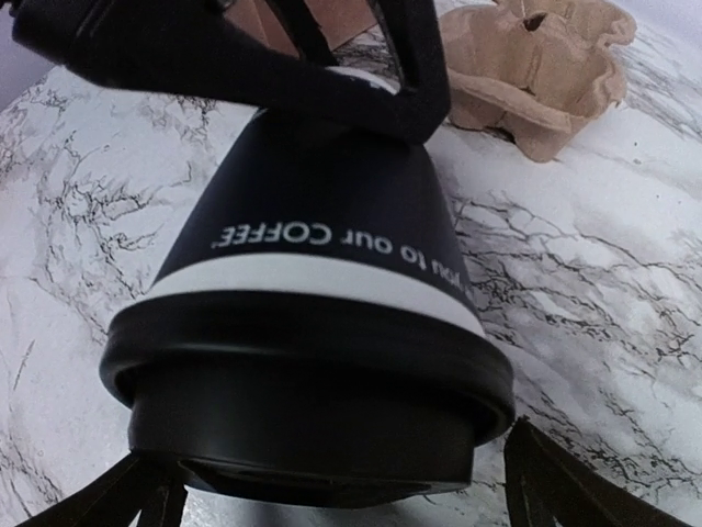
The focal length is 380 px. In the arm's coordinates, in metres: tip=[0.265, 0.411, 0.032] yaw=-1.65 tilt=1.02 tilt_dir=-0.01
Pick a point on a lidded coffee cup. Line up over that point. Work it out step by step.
Lidded coffee cup: pixel (318, 264)
Going straight down, the gripper lands at: (346, 452)
Gap right in the image ~ 0.002 m
Gap up in the image ~ 0.023 m
Image right, in the arm's axes = (cos(yaw), sin(yaw)) = (cos(-1.65), sin(-1.65)) = (-0.079, -0.997)
Image up, in the arm's axes = (-sin(yaw), cos(yaw)) = (0.997, -0.079)
Move = gap right * image right + gap up * image up = 0.002 * (-0.079, -0.997) + 0.023 * (0.997, -0.079) = (0.023, -0.004) m
New position = tip + move = (0.265, 0.411) + (0.023, -0.004) = (0.288, 0.407) m
Distance to move = sqrt(0.023**2 + (-0.004)**2) = 0.023 m
Lined up to begin with (within 0.02 m)? 0.023 >= 0.02, so no
